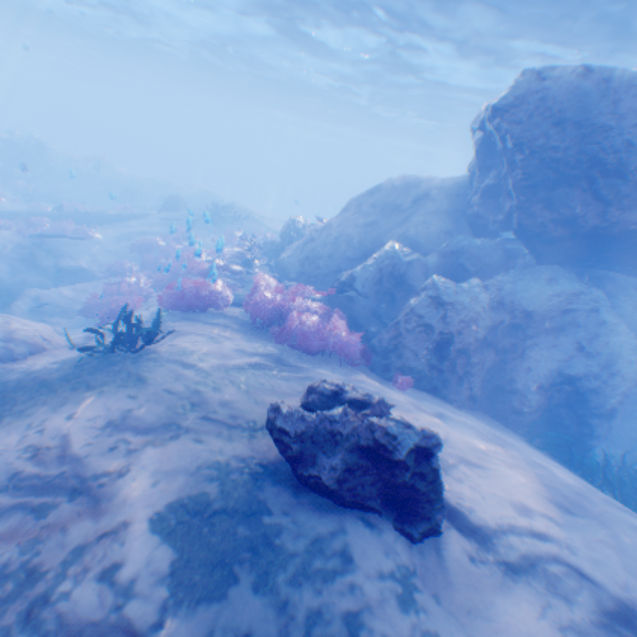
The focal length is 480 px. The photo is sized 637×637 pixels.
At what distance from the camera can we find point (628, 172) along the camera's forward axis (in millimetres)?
9435

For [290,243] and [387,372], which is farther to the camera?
[290,243]

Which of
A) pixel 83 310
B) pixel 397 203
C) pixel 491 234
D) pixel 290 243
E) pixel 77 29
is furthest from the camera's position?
pixel 77 29

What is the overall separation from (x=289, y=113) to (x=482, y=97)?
31953 millimetres

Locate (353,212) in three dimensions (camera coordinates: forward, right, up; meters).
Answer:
(15.35, 1.07, 3.38)

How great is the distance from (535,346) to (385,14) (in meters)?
16.2

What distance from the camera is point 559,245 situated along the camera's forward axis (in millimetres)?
11191

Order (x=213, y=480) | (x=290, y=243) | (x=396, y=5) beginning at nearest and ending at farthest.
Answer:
(x=213, y=480) → (x=290, y=243) → (x=396, y=5)

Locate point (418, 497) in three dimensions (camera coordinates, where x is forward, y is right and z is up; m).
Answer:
(5.24, 1.04, -1.89)

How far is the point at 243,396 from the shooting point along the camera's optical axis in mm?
6826

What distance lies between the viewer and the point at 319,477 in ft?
16.7

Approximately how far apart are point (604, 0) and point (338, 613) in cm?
1872

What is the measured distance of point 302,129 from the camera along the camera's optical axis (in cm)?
6841

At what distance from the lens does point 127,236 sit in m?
23.8

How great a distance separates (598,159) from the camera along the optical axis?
378 inches

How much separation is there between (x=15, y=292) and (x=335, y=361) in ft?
49.2

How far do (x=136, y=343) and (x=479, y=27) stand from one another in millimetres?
18795

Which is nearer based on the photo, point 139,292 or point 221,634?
point 221,634

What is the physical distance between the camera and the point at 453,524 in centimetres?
554

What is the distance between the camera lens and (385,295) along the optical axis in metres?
11.9

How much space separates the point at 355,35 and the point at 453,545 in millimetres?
24655

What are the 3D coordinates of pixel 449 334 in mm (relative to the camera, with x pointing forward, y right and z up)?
(10411, 2711, -325)
